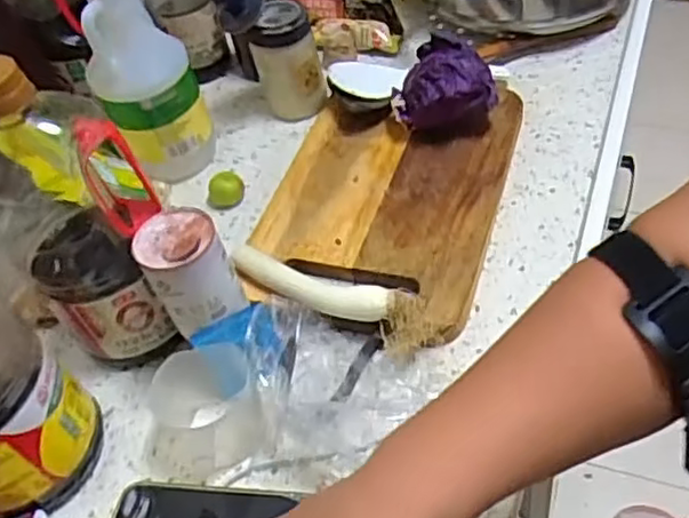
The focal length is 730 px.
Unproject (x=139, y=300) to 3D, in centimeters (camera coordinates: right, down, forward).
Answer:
(-14.7, 2.8, 57.0)

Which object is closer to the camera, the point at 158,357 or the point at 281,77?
the point at 158,357

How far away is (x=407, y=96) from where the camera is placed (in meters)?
0.695

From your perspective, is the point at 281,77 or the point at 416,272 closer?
the point at 416,272

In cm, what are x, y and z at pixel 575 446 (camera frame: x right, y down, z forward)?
(9.7, 7.9, 30.7)

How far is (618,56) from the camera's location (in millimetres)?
789

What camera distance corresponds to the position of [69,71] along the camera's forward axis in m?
0.763

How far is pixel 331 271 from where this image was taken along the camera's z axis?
63.7 centimetres

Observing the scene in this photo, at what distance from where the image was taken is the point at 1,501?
53.4cm

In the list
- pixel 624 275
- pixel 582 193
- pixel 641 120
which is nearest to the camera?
pixel 624 275

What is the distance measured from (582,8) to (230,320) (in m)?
0.548

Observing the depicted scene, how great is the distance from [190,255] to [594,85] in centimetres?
49.3

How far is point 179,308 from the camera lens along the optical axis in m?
0.534

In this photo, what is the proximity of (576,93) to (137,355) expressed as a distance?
1.655 ft

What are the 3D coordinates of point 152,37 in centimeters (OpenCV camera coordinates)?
(-17.4, -20.4, 68.4)

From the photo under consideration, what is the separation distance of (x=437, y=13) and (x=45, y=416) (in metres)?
0.601

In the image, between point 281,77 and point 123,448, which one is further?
point 281,77

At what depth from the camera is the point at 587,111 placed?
2.419 ft

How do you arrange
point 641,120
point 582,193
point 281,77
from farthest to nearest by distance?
1. point 641,120
2. point 281,77
3. point 582,193

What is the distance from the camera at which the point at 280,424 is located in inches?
22.04

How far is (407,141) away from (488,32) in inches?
7.92

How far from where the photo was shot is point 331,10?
0.909 metres

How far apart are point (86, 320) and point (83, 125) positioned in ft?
0.497
